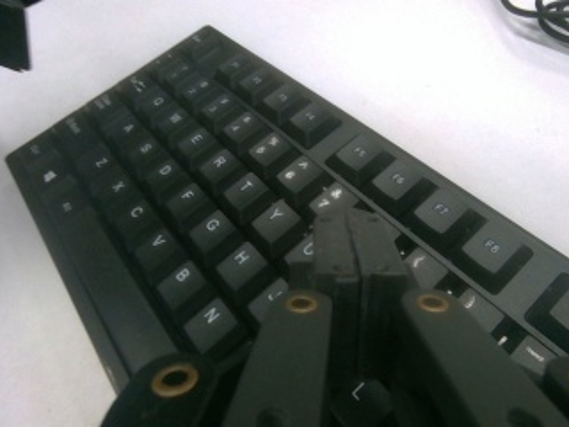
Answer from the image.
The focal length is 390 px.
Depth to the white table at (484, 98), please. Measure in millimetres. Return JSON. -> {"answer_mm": 175}
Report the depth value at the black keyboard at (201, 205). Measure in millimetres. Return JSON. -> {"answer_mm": 148}
